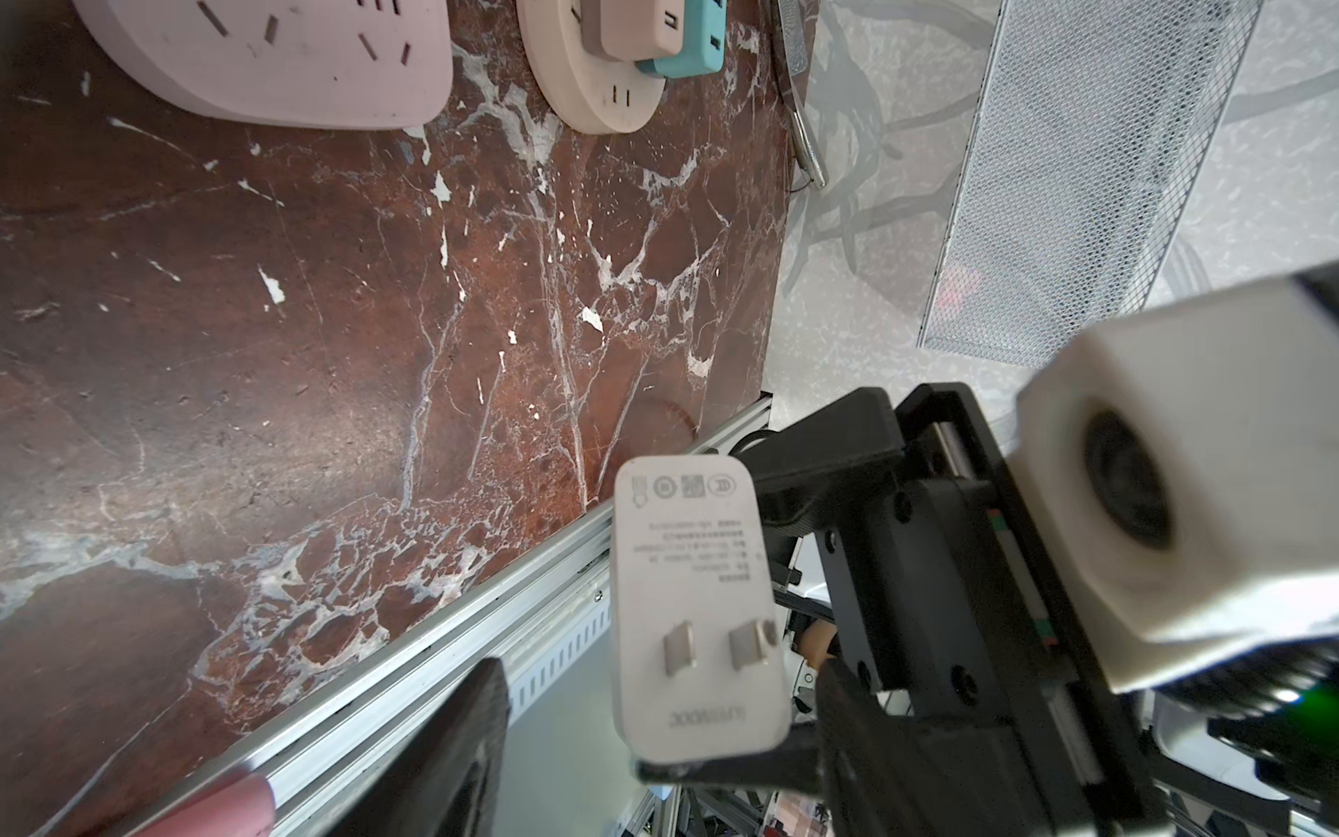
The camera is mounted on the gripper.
If we keep only the pixel columns to the right of the white charger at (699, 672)'s center, is the pink socket block at (295, 62)'s center kept?
Answer: no
In a depth map where nearer surfaces are rendered brighter, which of the pink socket block at (295, 62) or the plug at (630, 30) would appear darker?
Answer: the plug
Drawing a vertical divider line midway between the white charger and the pink socket block at (295, 62), which side of it is the white charger on, right or left?
Answer: right
Someone ordered these by distance from the lens, farthest first: the white charger, then the plug. Is that wrong or correct?
Answer: wrong
